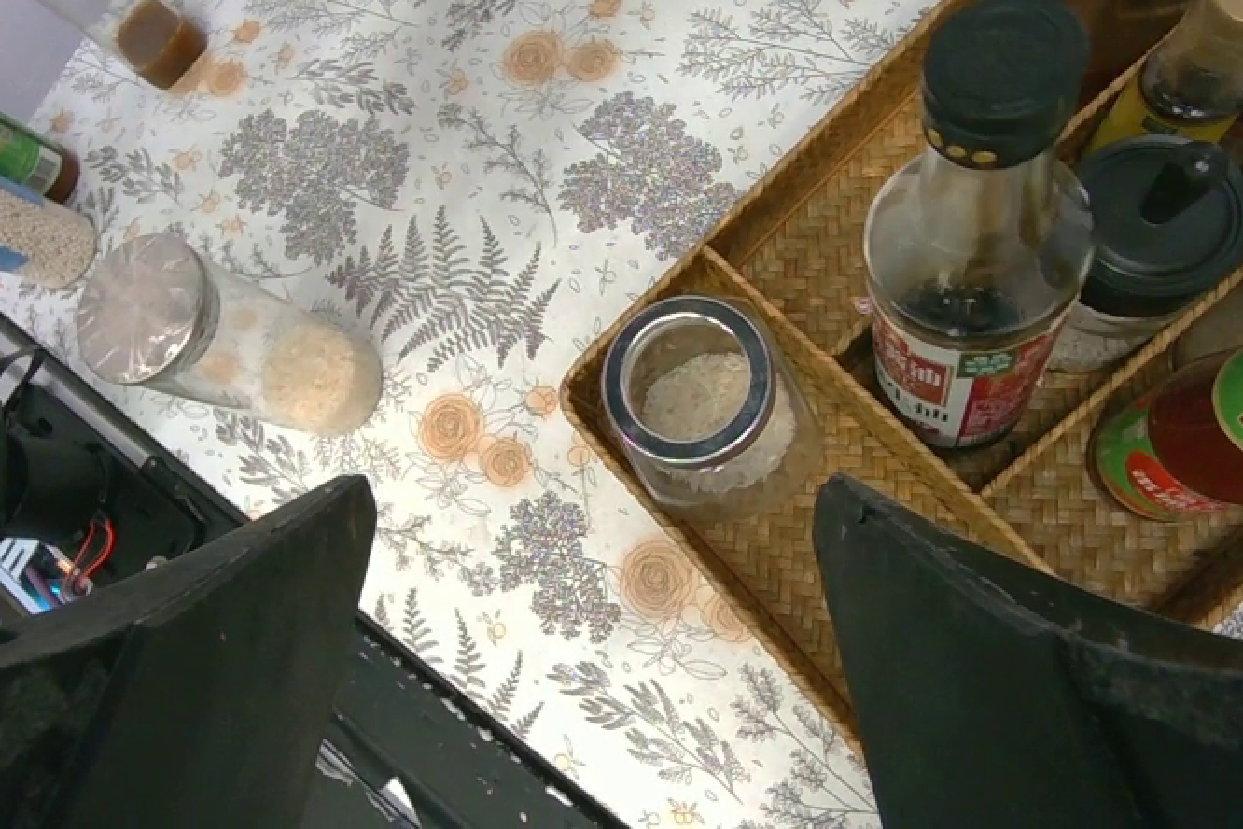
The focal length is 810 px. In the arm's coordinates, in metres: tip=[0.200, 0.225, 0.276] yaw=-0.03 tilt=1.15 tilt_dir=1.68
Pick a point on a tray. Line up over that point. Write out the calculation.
Tray: pixel (956, 488)
Spot straight below the gripper: (755, 557)
Offset right in the picture ≈ 0.088 m
Offset up in the picture ≈ 0.024 m
Picture right, in the arm's axes = (cos(yaw), sin(yaw)) = (cos(-0.03), sin(-0.03)) = (1.000, -0.030)
Picture up, in the arm's axes = (-sin(yaw), cos(yaw)) = (0.030, 1.000)
Move = offset right · picture right + offset up · picture up = 0.088 · (1.000, -0.030) + 0.024 · (0.030, 1.000) = (0.089, 0.021) m
Target = tip + move = (0.200, 0.225) + (0.089, 0.021) = (0.289, 0.246) m
Length of the move = √(0.089² + 0.021²) = 0.091 m
Lined up before moving (within 0.02 m)? 0.091 ≥ 0.02, so no
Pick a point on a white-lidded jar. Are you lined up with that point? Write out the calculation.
White-lidded jar: pixel (187, 333)
Spot straight below the gripper: (755, 557)
Offset right in the picture ≈ -0.215 m
Offset up in the picture ≈ 0.089 m
Picture right, in the arm's axes = (cos(yaw), sin(yaw)) = (cos(-0.03), sin(-0.03)) = (1.000, -0.030)
Picture up, in the arm's axes = (-sin(yaw), cos(yaw)) = (0.030, 1.000)
Move = offset right · picture right + offset up · picture up = -0.215 · (1.000, -0.030) + 0.089 · (0.030, 1.000) = (-0.212, 0.095) m
Target = tip + move = (0.200, 0.225) + (-0.212, 0.095) = (-0.012, 0.320) m
Length of the move = √((-0.212)² + 0.095²) = 0.232 m
Lined up (within 0.02 m)? 0.232 ≥ 0.02, so no
